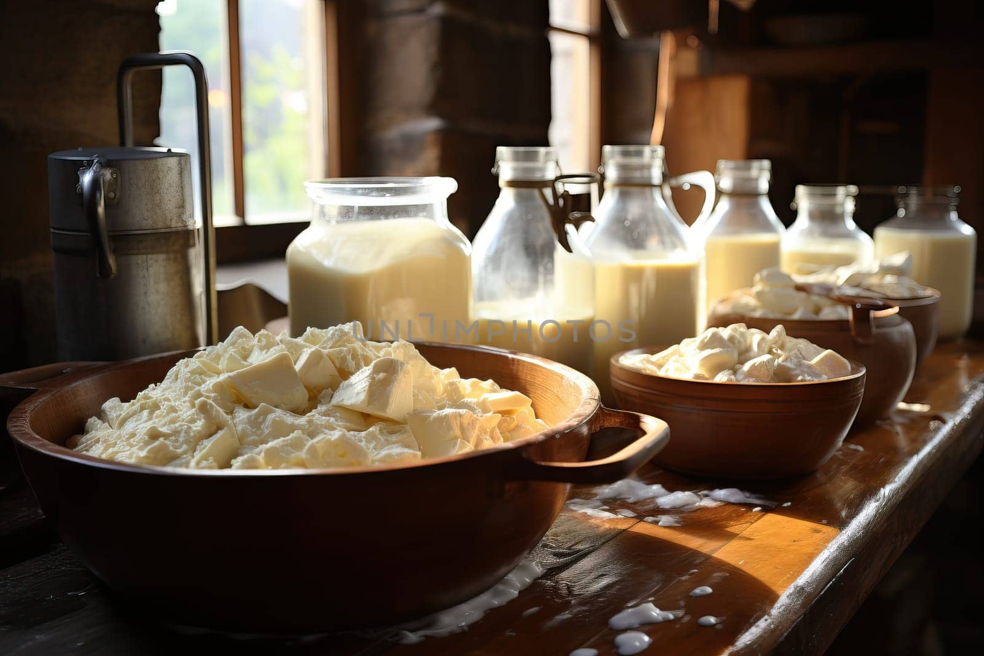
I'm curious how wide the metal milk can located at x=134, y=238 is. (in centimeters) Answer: Close to 14 cm.
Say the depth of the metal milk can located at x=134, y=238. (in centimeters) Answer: About 124 cm from the camera.
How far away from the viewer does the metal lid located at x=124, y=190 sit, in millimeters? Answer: It's 1219 mm away.
